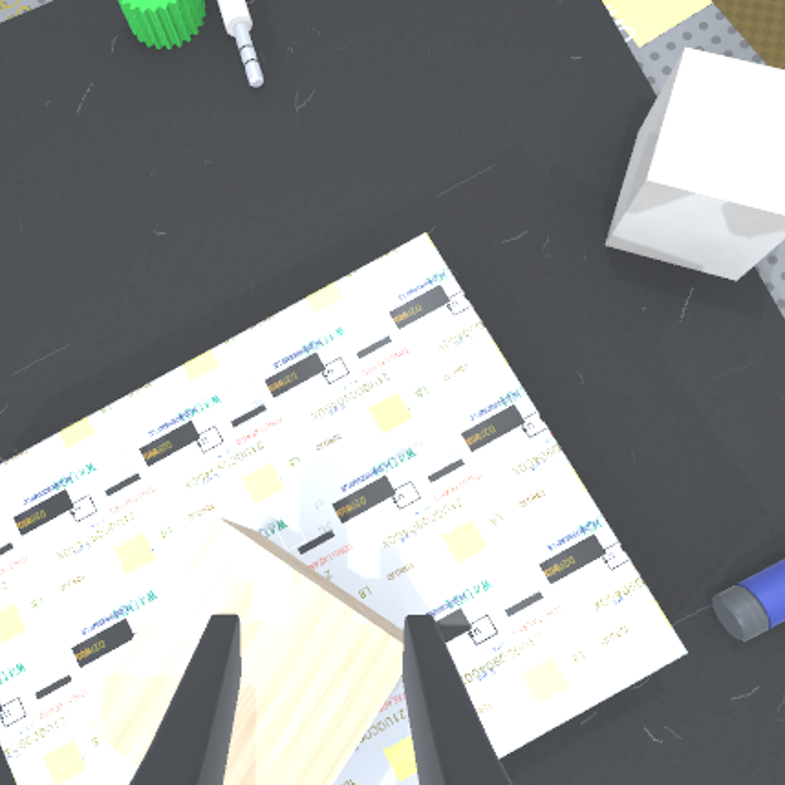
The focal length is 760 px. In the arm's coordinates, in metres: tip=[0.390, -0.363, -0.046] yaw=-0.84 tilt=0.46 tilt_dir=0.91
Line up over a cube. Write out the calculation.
Cube: at (286, 685)
Spot straight below the gripper: (332, 636)
Offset right in the image ~ -0.012 m
Offset up in the image ~ -0.012 m
Image right, in the arm's axes = (cos(yaw), sin(yaw)) = (cos(-0.84), sin(-0.84)) = (0.667, -0.745)
Image up, in the arm's axes = (-sin(yaw), cos(yaw)) = (0.745, 0.667)
Move = offset right * image right + offset up * image up = -0.012 * (0.667, -0.745) + (-0.012) * (0.745, 0.667) = (-0.017, 0.001) m
Goal = tip + move = (0.390, -0.363) + (-0.017, 0.001) = (0.373, -0.362) m
Length of the move = sqrt((-0.017)**2 + 0.001**2) = 0.017 m
Already lined up (within 0.02 m)? 0.017 < 0.02, so yes
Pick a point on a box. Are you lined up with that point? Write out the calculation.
Box: at (339, 478)
Spot straight below the gripper: (332, 636)
Offset right in the image ~ -0.003 m
Offset up in the image ~ 0.049 m
Image right, in the arm's axes = (cos(yaw), sin(yaw)) = (cos(-0.84), sin(-0.84)) = (0.667, -0.745)
Image up, in the arm's axes = (-sin(yaw), cos(yaw)) = (0.745, 0.667)
Move = offset right * image right + offset up * image up = -0.003 * (0.667, -0.745) + 0.049 * (0.745, 0.667) = (0.035, 0.035) m
Goal = tip + move = (0.390, -0.363) + (0.035, 0.035) = (0.425, -0.328) m
Length of the move = sqrt(0.035**2 + 0.035**2) = 0.049 m
Lined up (within 0.02 m)? 0.049 >= 0.02, so no
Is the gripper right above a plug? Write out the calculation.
Plug: at (240, 30)
Spot straight below the gripper: (332, 636)
Offset right in the image ~ -0.048 m
Offset up in the image ~ 0.250 m
Image right, in the arm's axes = (cos(yaw), sin(yaw)) = (cos(-0.84), sin(-0.84)) = (0.667, -0.745)
Image up, in the arm's axes = (-sin(yaw), cos(yaw)) = (0.745, 0.667)
Move = offset right * image right + offset up * image up = -0.048 * (0.667, -0.745) + 0.250 * (0.745, 0.667) = (0.154, 0.203) m
Goal = tip + move = (0.390, -0.363) + (0.154, 0.203) = (0.544, -0.160) m
Length of the move = sqrt(0.154**2 + 0.203**2) = 0.255 m
Lined up (within 0.02 m)? 0.255 >= 0.02, so no
